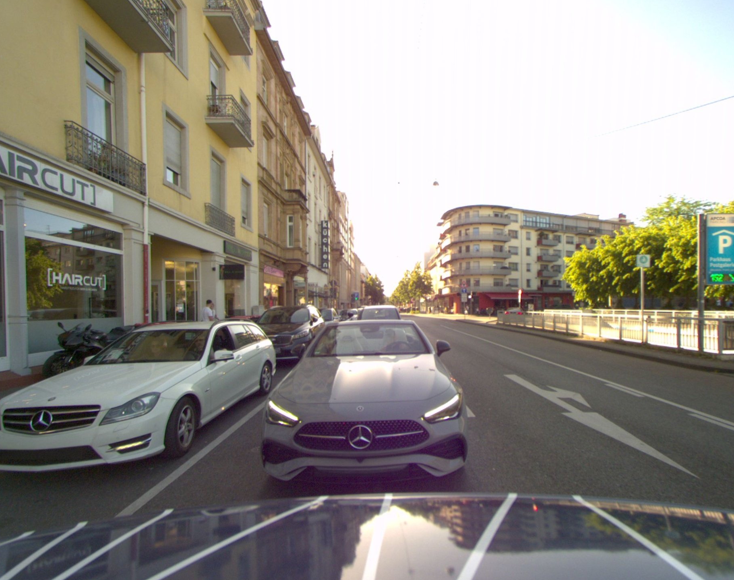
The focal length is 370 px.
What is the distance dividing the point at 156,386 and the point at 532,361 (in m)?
9.72

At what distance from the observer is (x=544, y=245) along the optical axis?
213ft

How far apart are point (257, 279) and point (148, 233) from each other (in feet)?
28.0

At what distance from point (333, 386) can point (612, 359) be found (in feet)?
36.5

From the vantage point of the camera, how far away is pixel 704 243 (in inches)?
384

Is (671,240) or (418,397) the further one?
(671,240)

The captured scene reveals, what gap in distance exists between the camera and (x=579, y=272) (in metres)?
31.9

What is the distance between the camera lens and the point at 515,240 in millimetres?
62400

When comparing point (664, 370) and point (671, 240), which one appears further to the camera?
point (671, 240)

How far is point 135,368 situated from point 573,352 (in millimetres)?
12966

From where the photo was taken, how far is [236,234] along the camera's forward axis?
16.8 m

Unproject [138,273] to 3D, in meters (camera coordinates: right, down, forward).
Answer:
(-6.16, -0.42, 10.41)

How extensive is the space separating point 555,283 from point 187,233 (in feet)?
217

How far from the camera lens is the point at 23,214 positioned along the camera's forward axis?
7.53 m

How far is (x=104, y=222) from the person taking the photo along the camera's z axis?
9.28 m

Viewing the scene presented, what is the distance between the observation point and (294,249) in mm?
24243

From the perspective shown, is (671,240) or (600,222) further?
(600,222)

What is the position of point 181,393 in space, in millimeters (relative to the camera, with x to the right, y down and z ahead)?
(-2095, 1182, 4248)

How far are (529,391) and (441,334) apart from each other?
1350cm

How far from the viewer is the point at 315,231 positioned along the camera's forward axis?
34624 mm

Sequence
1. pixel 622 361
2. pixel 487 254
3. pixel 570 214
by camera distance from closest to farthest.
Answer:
1. pixel 622 361
2. pixel 487 254
3. pixel 570 214

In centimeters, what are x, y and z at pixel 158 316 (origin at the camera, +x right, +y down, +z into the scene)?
(-755, 101, 1385)

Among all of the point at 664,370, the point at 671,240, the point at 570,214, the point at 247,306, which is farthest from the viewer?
the point at 570,214
